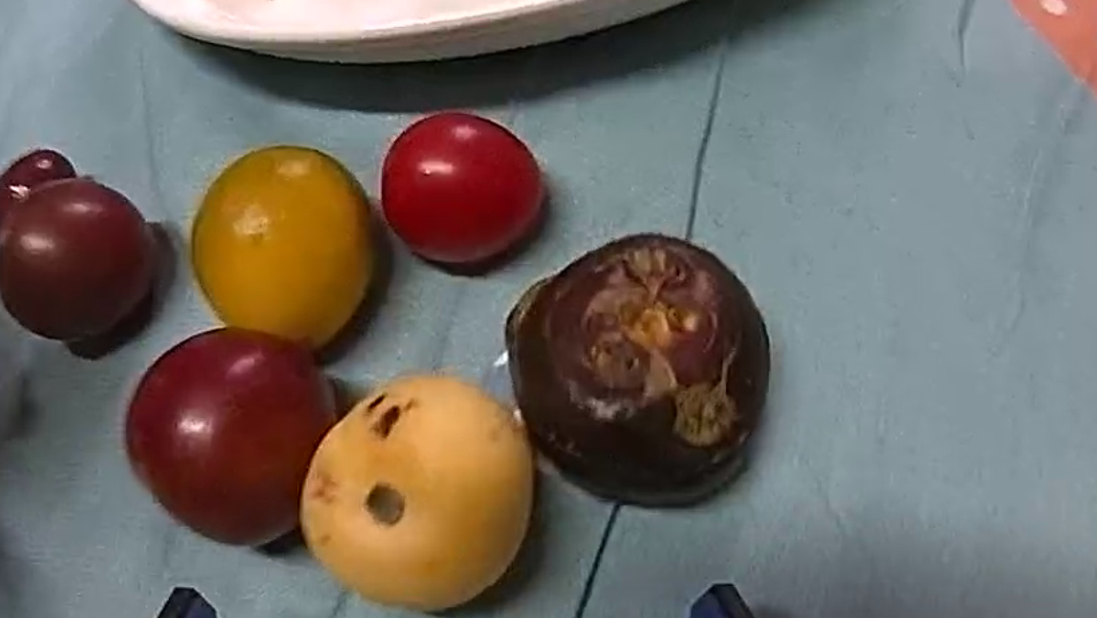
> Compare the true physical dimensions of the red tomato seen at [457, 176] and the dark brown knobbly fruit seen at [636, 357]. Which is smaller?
The red tomato
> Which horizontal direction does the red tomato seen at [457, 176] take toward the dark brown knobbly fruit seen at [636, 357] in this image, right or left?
Right
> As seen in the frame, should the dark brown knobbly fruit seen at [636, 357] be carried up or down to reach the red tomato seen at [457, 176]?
Up
